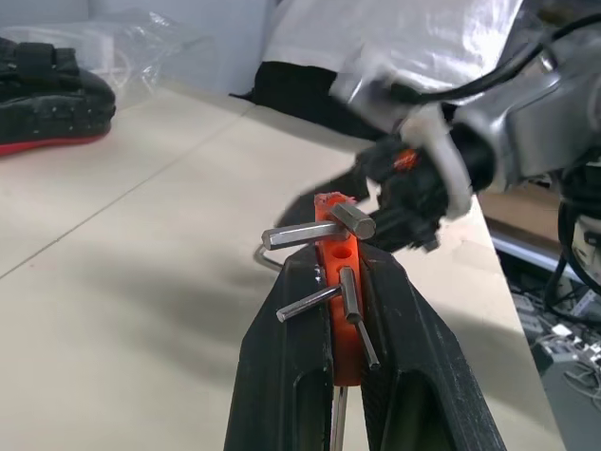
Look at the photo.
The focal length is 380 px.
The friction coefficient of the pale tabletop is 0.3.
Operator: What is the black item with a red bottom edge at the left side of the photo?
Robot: A black shoe with a red sole
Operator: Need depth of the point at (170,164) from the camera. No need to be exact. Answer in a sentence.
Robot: The camera sees the point at (170,164) at a depth of 424 mm.
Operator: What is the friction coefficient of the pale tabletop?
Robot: 0.3
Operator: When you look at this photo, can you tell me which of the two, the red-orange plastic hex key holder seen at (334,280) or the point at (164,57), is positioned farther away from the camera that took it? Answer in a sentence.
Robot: In this photo, of the red-orange plastic hex key holder seen at (334,280) and the point at (164,57), the more distant one is the point at (164,57).
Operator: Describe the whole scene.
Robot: A black gripper holds an orange plastic piece with several metal rods sticking out of it above a pale tabletop. Behind it is a blurry grey and black robot arm, and a black shoe-like item with a red edge sits beside clear plastic at the left. Cables and other clutter can be seen beyond the table's right edge.
